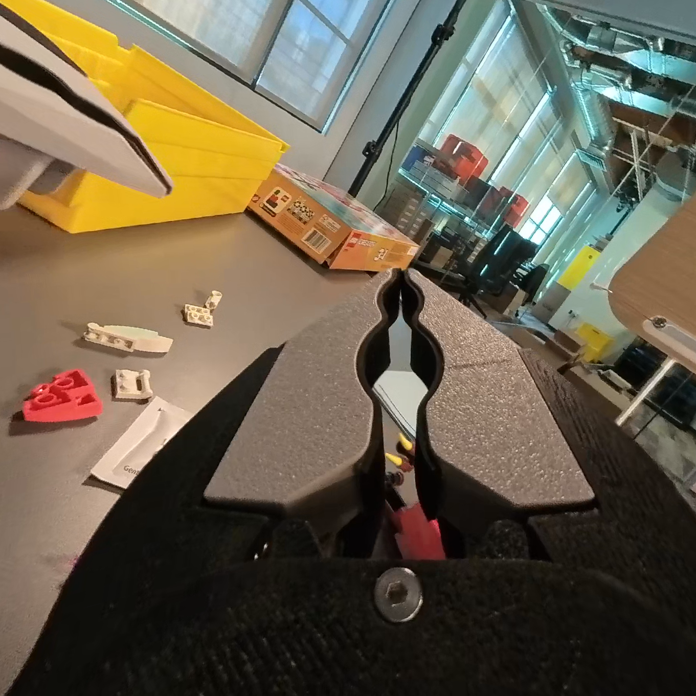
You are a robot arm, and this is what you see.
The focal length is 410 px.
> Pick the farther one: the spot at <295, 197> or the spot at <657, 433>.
The spot at <657, 433>
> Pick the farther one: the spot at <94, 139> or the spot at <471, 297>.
The spot at <471, 297>
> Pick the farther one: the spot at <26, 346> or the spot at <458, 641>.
The spot at <26, 346>
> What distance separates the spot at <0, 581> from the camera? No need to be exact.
Around 14 centimeters
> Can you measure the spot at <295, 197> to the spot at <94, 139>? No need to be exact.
Around 36 centimeters
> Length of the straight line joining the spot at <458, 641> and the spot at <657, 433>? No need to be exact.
Around 548 centimeters
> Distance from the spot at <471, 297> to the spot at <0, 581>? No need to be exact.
Around 432 centimeters
